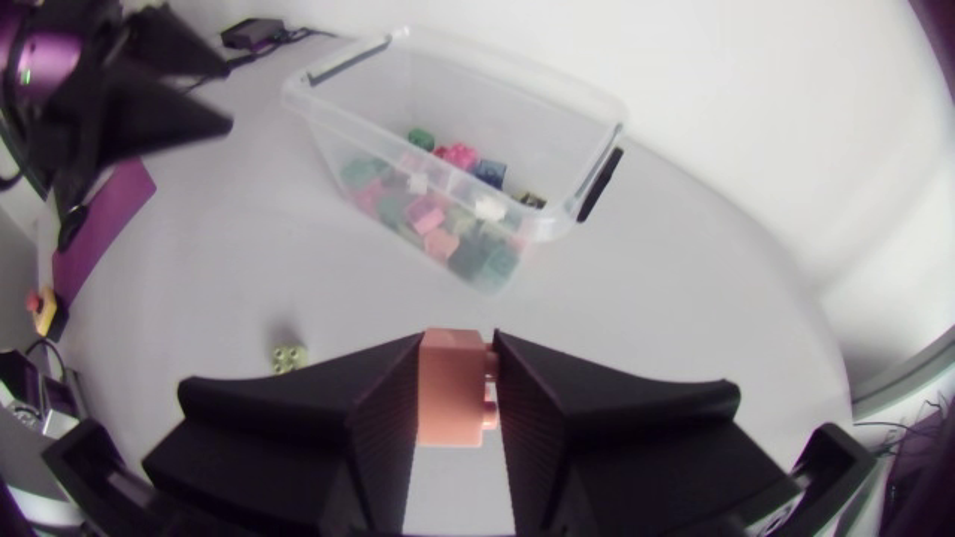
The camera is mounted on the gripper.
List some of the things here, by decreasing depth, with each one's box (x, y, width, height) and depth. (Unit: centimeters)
teal toy block: [407, 128, 29, 24], 43.3 cm
clear plastic box: [284, 28, 341, 264], 40.8 cm
pink toy block: [442, 143, 37, 29], 39.6 cm
pink toy block: [352, 178, 33, 38], 35.5 cm
teal toy block: [376, 192, 37, 38], 33.4 cm
pink toy block: [424, 228, 36, 35], 32.4 cm
teal toy block: [340, 160, 41, 31], 31.7 cm
teal toy block: [448, 236, 38, 44], 31.1 cm
pink toy block: [404, 197, 41, 39], 29.6 cm
teal toy block: [478, 245, 41, 43], 28.2 cm
teal toy block: [479, 222, 31, 29], 24.6 cm
pink toy block: [418, 328, 79, 120], 9.4 cm

